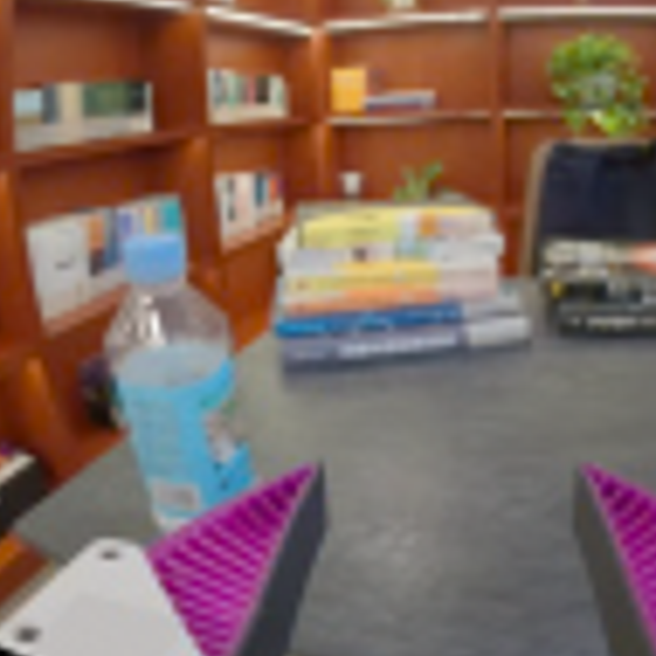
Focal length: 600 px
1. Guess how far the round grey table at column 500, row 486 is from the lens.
345 mm.
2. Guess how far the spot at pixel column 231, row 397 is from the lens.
307 mm.
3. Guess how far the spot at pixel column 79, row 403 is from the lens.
1824 mm.
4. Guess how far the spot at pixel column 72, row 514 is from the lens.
346 mm.
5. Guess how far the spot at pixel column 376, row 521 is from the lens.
330 mm.
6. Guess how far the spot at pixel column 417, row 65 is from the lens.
2536 mm.
